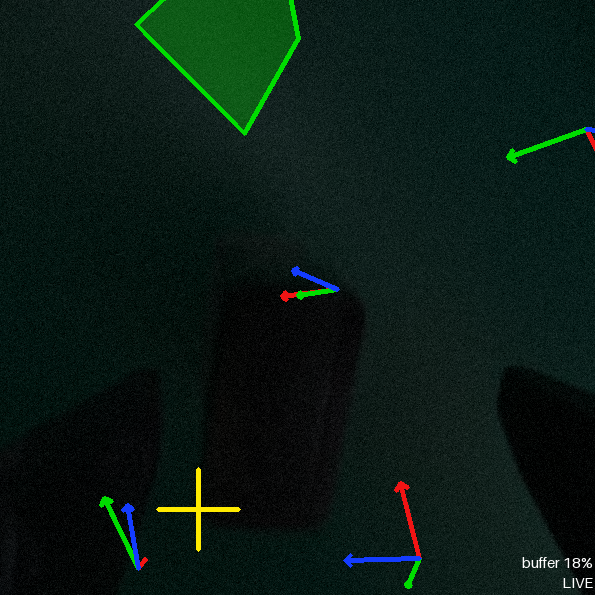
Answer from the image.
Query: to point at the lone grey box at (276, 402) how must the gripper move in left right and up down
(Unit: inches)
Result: Aligning the claw with the lone grey box at (276, 402) in the gripper frame takes 0.5in left and 0.2in down.
